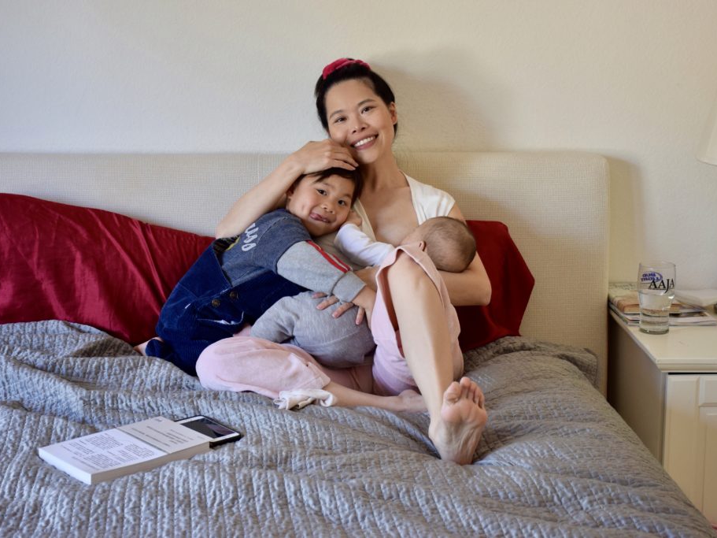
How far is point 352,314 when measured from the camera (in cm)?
184

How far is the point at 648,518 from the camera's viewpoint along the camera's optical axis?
1.24m

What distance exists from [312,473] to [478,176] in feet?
4.03

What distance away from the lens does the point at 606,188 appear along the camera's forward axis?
232 cm

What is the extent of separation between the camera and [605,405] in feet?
5.86

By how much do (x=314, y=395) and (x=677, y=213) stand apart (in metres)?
1.35

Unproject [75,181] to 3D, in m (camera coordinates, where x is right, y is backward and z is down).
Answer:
(-0.81, -2.30, -0.25)

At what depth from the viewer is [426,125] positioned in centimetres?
241

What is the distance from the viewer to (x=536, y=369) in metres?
1.89

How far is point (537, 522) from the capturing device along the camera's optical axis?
3.92 ft

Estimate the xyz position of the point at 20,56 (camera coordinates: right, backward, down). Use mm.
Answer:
(-996, -2363, -627)

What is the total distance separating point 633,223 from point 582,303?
32 centimetres

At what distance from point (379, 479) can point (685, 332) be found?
3.82ft

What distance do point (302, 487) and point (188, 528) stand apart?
187 millimetres

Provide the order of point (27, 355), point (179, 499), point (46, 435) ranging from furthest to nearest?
point (27, 355) → point (46, 435) → point (179, 499)

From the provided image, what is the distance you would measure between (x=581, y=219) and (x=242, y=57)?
3.60 ft

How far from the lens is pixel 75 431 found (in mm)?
1531

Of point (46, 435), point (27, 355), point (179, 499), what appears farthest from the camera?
point (27, 355)

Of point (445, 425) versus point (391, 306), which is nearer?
point (445, 425)

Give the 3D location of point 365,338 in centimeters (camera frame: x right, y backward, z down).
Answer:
(2, -185, 16)

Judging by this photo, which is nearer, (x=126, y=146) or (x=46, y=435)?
(x=46, y=435)

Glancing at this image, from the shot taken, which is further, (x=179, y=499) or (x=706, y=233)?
(x=706, y=233)

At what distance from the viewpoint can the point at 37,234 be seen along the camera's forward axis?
84.0 inches
